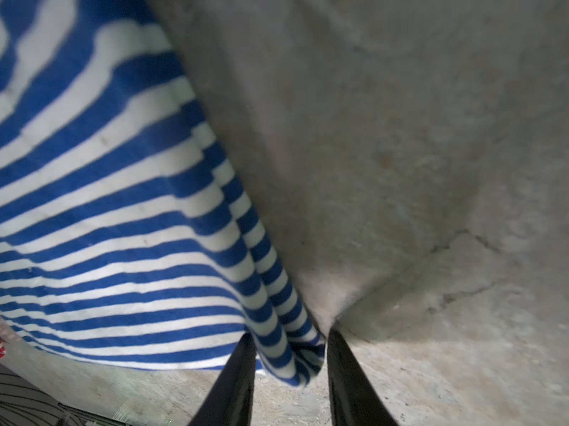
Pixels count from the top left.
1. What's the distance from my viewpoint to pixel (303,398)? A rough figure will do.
Approximately 13cm.
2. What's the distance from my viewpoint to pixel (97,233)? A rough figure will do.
Approximately 8cm.
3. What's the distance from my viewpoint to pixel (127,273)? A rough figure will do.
Approximately 9cm.
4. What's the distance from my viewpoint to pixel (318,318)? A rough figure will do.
Approximately 9cm.
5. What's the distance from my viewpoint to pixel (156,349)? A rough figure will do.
Approximately 11cm.
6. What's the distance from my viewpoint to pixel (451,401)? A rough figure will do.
Approximately 9cm.
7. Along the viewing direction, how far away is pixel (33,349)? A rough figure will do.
Approximately 28cm.
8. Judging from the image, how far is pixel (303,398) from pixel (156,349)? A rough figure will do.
Approximately 8cm.
